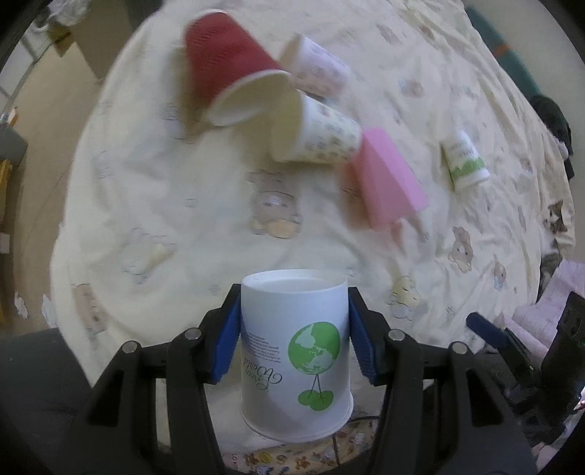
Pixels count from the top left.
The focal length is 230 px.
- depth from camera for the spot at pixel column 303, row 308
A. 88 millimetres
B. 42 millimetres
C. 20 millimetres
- A. 88 millimetres
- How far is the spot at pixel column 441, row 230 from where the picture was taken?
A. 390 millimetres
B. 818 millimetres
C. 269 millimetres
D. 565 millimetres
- C. 269 millimetres
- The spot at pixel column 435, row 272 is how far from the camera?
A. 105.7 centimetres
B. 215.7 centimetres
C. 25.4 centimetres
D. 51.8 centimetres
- C. 25.4 centimetres
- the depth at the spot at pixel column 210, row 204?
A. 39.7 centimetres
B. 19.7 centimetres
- B. 19.7 centimetres
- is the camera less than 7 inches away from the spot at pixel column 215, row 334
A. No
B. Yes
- B. Yes
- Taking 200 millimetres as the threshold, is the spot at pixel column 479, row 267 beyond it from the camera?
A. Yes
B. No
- A. Yes
